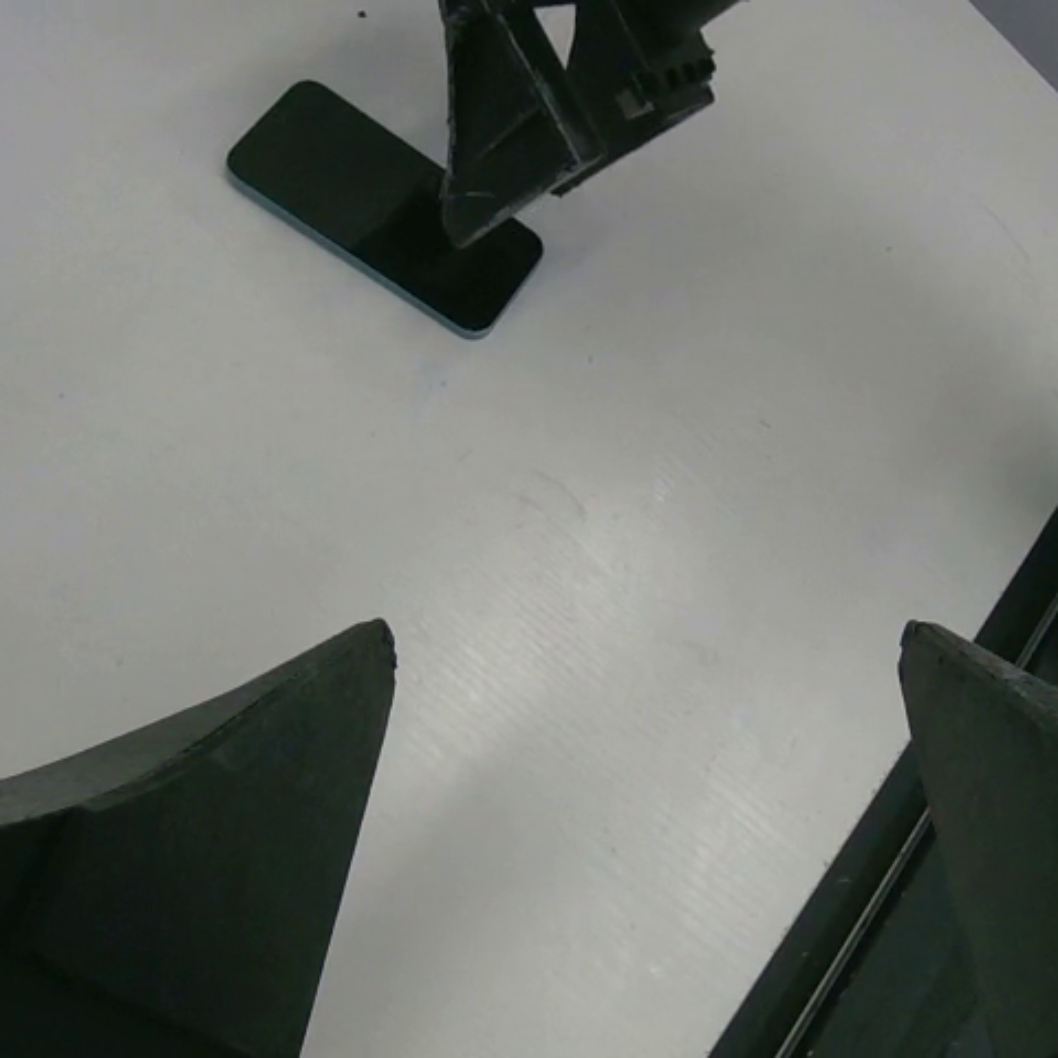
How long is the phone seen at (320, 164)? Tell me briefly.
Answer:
Estimated 14.5 cm.
